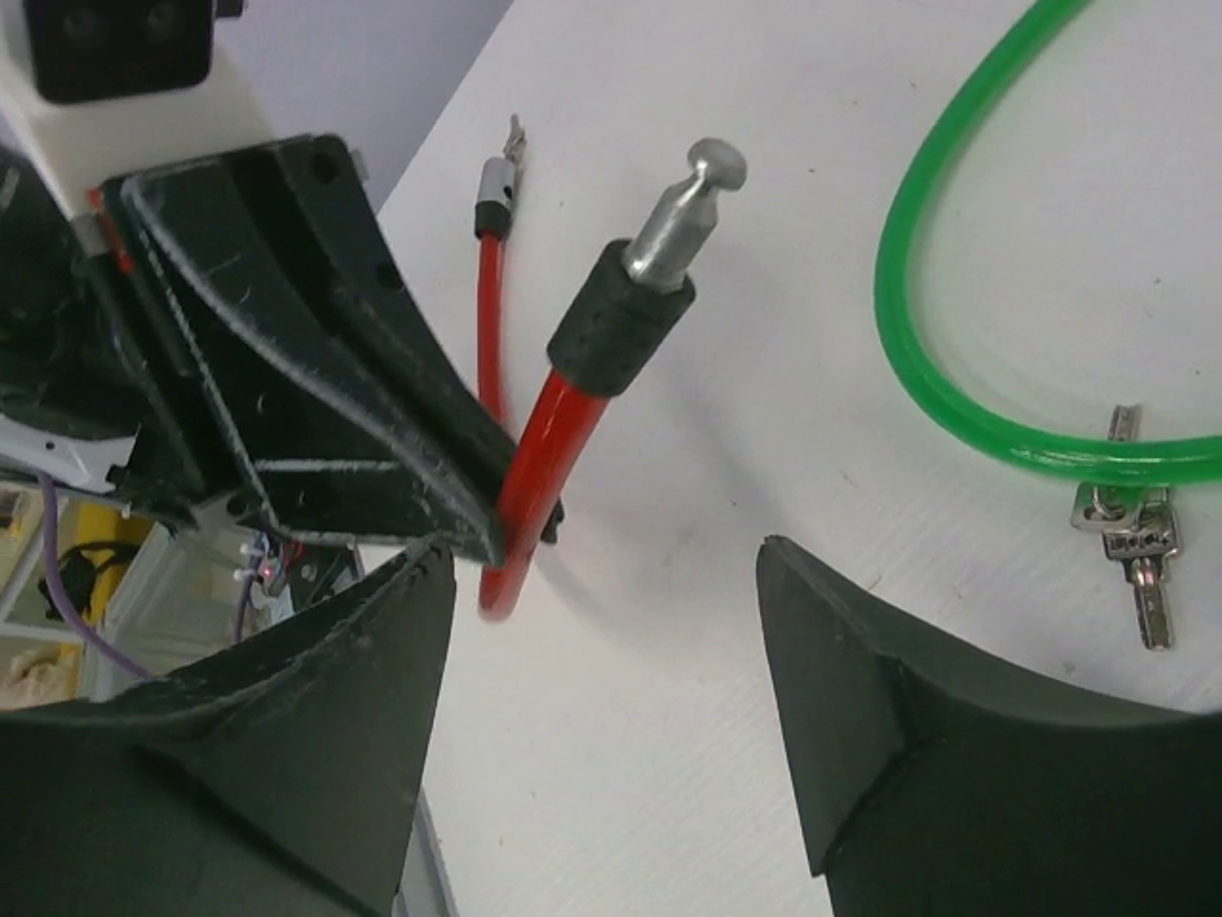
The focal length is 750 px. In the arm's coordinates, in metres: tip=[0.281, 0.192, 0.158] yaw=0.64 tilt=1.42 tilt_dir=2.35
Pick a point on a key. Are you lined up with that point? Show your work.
Key: at (1142, 545)
Going straight down, the gripper lands at: (901, 666)
Error right in the image ≈ 0.075 m
Error up in the image ≈ 0.022 m
Image right, in the arm's axes = (cos(yaw), sin(yaw)) = (cos(0.64), sin(0.64)) = (0.802, 0.597)
Image up, in the arm's axes = (-sin(yaw), cos(yaw)) = (-0.597, 0.802)
Move = error right × image right + error up × image up = 0.075 × (0.802, 0.597) + 0.022 × (-0.597, 0.802) = (0.047, 0.062) m
Target = tip + move = (0.281, 0.192) + (0.047, 0.062) = (0.328, 0.254) m
Length of the move = √(0.047² + 0.062²) = 0.078 m
Lined up (within 0.02 m)? 0.078 ≥ 0.02, so no
